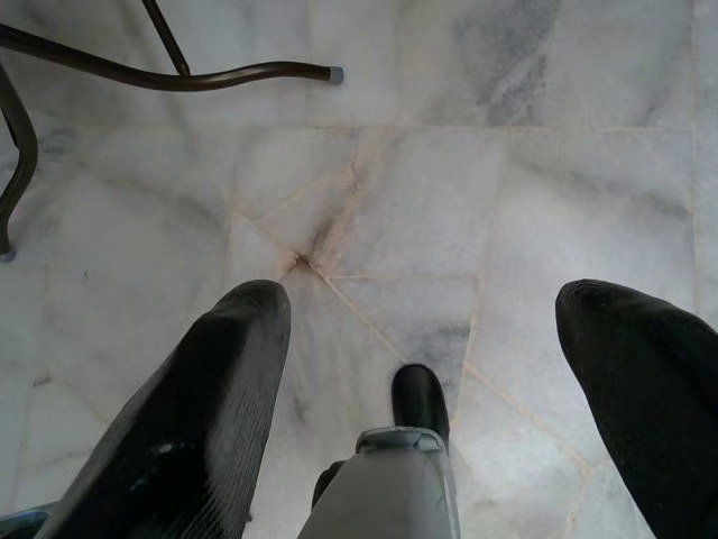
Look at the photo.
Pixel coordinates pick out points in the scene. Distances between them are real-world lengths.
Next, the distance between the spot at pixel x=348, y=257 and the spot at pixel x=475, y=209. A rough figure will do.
approx. 20 cm

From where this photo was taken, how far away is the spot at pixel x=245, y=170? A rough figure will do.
approx. 73 cm

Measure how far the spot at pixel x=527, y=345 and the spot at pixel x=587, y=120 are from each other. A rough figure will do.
approx. 34 cm

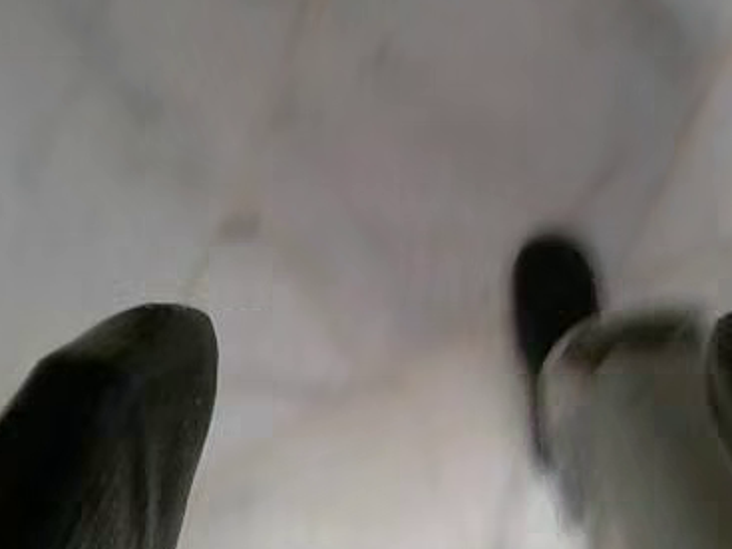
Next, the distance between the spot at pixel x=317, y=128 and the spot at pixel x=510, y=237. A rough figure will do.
approx. 18 cm

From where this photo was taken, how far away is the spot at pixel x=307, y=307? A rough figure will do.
approx. 67 cm

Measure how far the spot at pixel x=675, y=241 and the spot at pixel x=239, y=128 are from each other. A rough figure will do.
approx. 36 cm

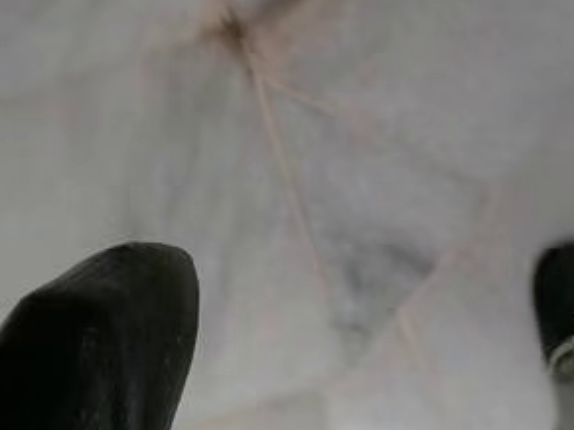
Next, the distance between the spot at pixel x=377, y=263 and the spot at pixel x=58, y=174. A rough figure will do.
approx. 31 cm

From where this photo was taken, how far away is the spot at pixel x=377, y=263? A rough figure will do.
approx. 68 cm

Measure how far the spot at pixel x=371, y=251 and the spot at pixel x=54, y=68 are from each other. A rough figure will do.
approx. 34 cm

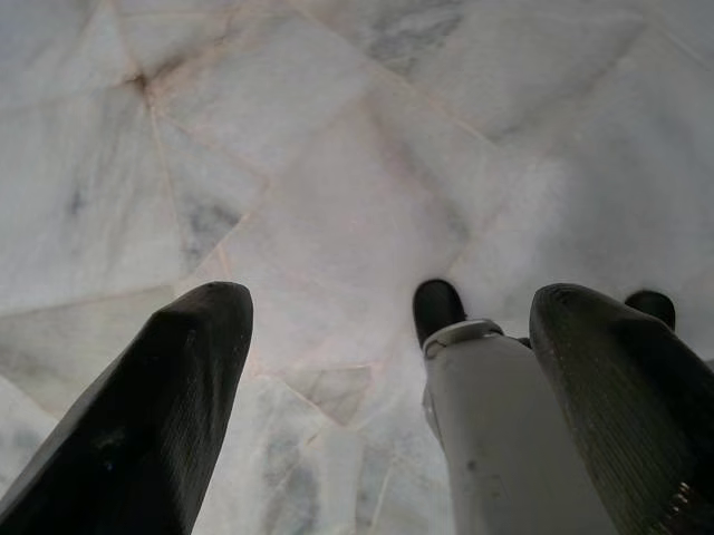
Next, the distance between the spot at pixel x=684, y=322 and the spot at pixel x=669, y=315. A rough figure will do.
approx. 3 cm

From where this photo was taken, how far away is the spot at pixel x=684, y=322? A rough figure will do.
approx. 63 cm

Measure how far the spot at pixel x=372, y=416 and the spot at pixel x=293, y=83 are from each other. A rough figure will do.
approx. 51 cm

